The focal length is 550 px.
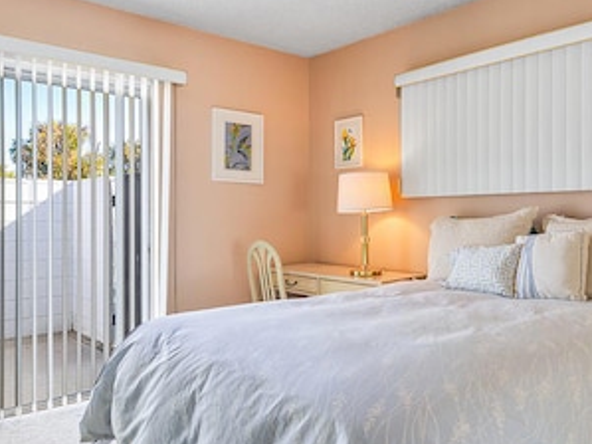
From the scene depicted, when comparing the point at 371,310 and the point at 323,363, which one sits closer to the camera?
the point at 323,363

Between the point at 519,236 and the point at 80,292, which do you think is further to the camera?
the point at 80,292

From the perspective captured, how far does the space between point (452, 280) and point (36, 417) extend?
8.32 feet

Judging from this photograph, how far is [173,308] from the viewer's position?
3957 mm

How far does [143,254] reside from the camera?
3898 millimetres

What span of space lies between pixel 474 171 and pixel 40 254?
2666mm

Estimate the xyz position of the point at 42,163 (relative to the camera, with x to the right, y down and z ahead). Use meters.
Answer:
(-1.46, -0.34, 3.44)

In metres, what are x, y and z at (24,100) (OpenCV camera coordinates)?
(-1.55, -0.71, 3.41)

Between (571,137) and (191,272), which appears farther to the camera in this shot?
(191,272)

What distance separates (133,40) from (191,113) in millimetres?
588

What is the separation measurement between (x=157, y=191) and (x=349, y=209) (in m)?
1.34

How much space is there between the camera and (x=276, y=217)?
14.8 ft

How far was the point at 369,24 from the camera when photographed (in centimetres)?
386

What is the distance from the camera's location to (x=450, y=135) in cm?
346

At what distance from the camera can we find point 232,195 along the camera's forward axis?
426cm

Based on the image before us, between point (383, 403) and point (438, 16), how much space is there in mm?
3132

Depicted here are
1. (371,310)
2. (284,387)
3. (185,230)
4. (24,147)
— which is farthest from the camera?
(185,230)

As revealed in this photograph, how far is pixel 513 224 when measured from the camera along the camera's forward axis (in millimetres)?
2854

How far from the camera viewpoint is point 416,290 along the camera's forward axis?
2667mm

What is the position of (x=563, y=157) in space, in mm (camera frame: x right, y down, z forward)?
(1477, -354, 2847)

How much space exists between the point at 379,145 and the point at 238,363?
9.14ft

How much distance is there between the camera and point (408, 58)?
3827 millimetres

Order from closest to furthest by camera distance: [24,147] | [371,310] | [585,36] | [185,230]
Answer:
[371,310] < [585,36] < [24,147] < [185,230]
